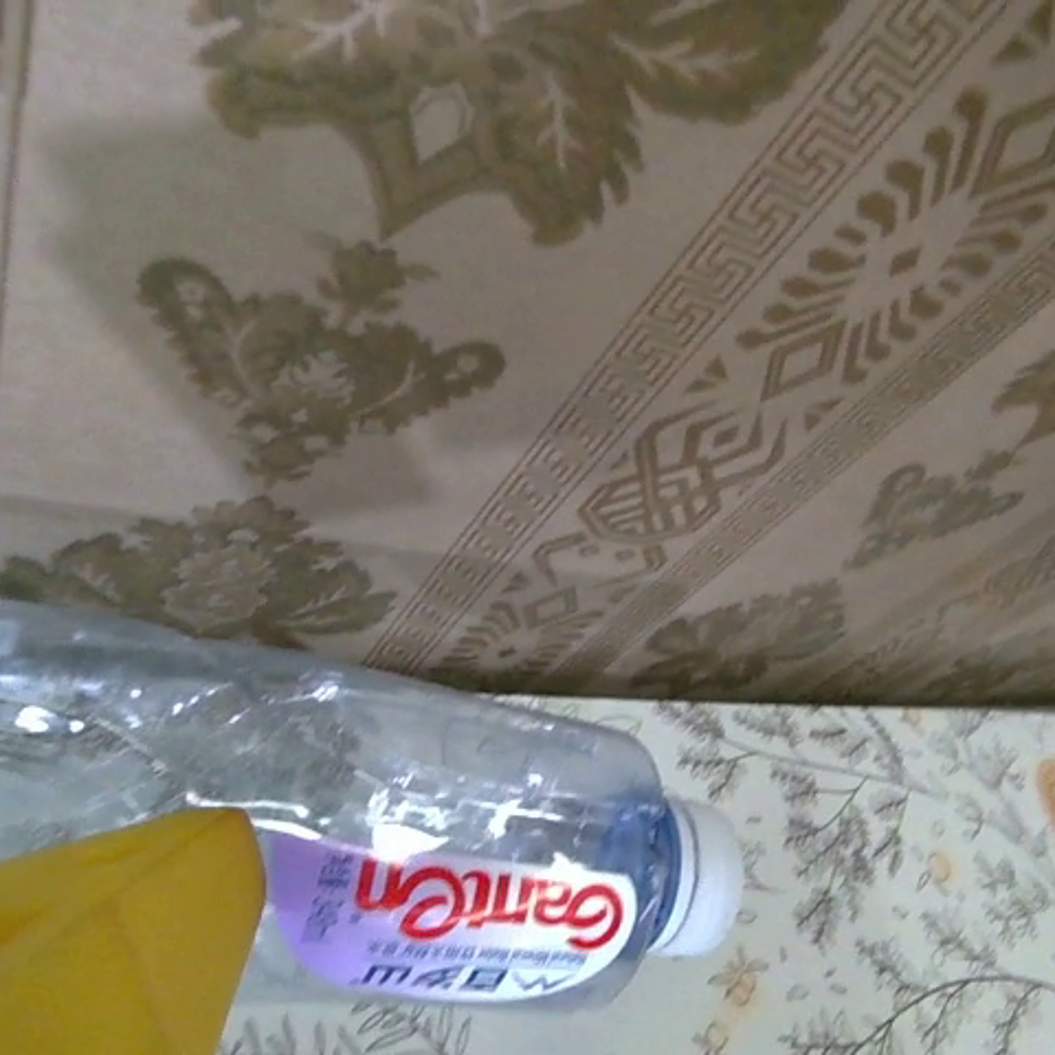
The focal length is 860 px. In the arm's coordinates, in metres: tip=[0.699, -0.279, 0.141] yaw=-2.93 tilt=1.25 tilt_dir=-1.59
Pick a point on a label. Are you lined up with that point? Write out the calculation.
Label: pixel (434, 924)
Going straight down, the gripper lands at: (436, 976)
Gap right in the picture ≈ -0.003 m
Gap up in the picture ≈ 0.007 m
Picture right, in the arm's axes = (cos(yaw), sin(yaw)) = (cos(-2.93), sin(-2.93)) = (-0.978, -0.210)
Picture up, in the arm's axes = (-sin(yaw), cos(yaw)) = (0.210, -0.978)
Move = gap right × picture right + gap up × picture up = -0.003 × (-0.978, -0.210) + 0.007 × (0.210, -0.978) = (0.004, -0.006) m
Target = tip + move = (0.699, -0.279) + (0.004, -0.006) = (0.703, -0.285) m
Length of the move = √(0.004² + (-0.006)²) = 0.007 m
Lined up (within 0.02 m)? 0.007 < 0.02, so yes
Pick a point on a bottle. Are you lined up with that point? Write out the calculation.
Bottle: pixel (97, 726)
Going straight down, the gripper lands at: (436, 976)
Gap right in the picture ≈ -0.060 m
Gap up in the picture ≈ 0.043 m
Picture right, in the arm's axes = (cos(yaw), sin(yaw)) = (cos(-2.93), sin(-2.93)) = (-0.978, -0.210)
Picture up, in the arm's axes = (-sin(yaw), cos(yaw)) = (0.210, -0.978)
Move = gap right × picture right + gap up × picture up = -0.060 × (-0.978, -0.210) + 0.043 × (0.210, -0.978) = (0.068, -0.029) m
Target = tip + move = (0.699, -0.279) + (0.068, -0.029) = (0.767, -0.308) m
Length of the move = √(0.068² + (-0.029)²) = 0.074 m
Lined up (within 0.02 m)? 0.074 ≥ 0.02, so no
